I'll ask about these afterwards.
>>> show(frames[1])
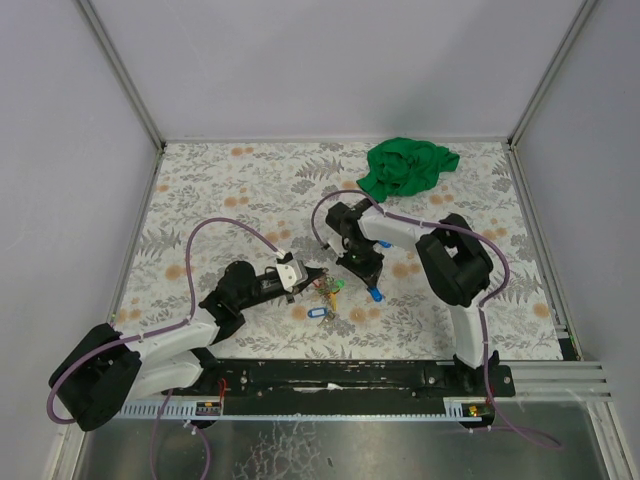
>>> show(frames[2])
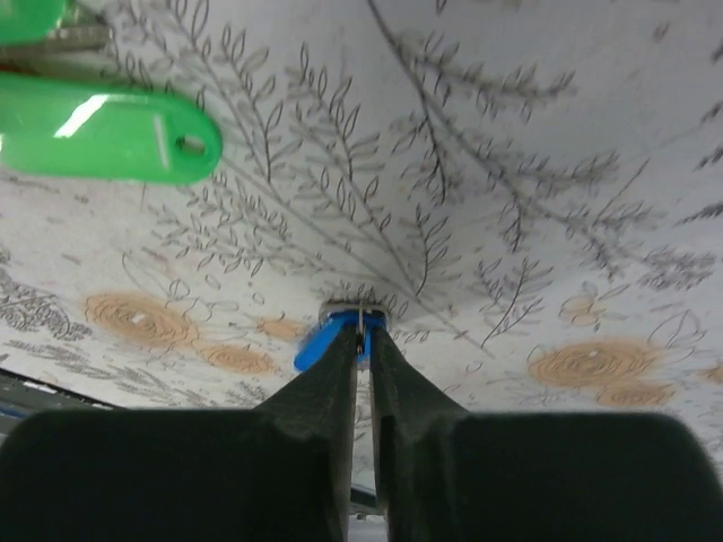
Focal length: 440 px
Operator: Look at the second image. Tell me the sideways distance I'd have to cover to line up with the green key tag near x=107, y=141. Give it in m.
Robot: left 0.053
